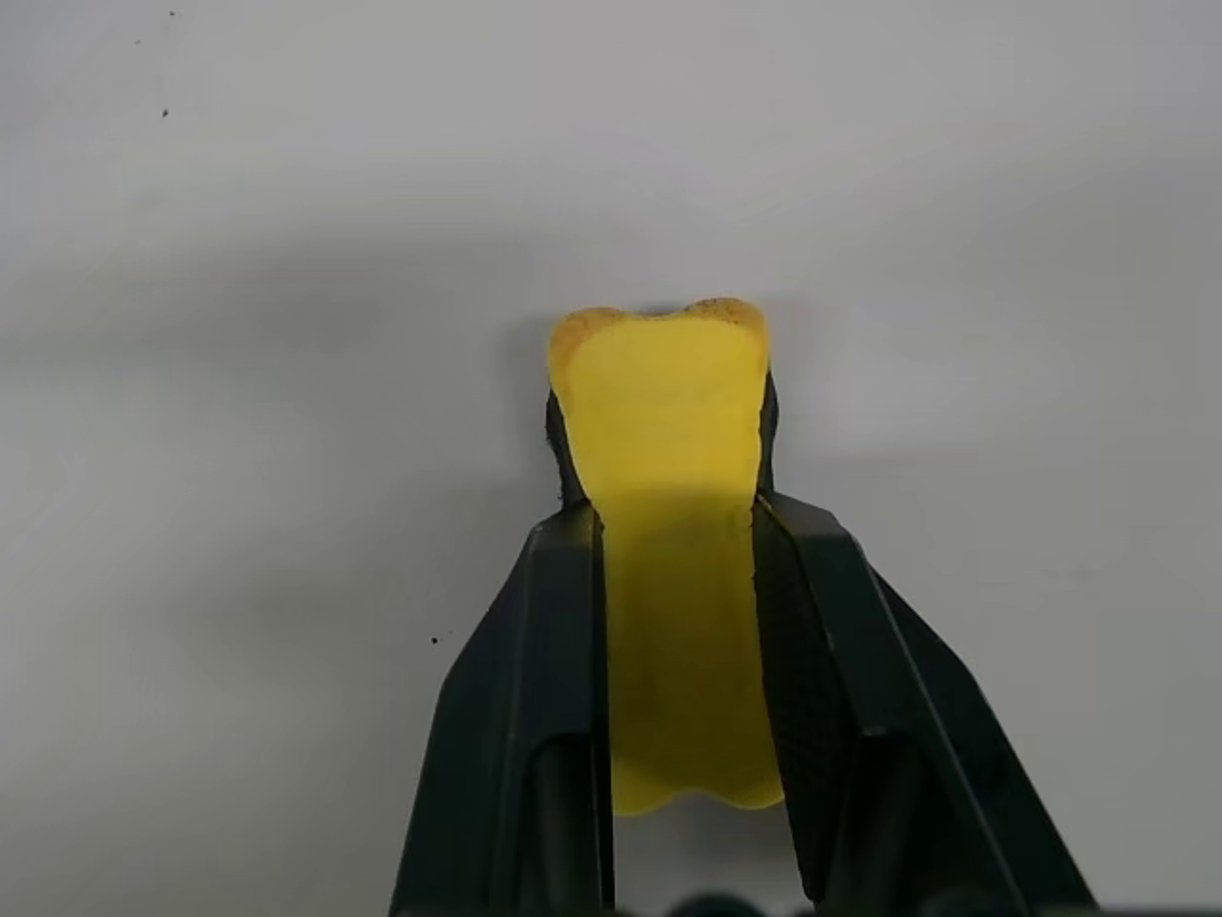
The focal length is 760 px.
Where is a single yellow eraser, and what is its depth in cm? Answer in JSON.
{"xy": [669, 554], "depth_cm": 9.3}
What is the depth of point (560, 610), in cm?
7.0
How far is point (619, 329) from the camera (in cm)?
9.9
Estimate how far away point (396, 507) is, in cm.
10.9
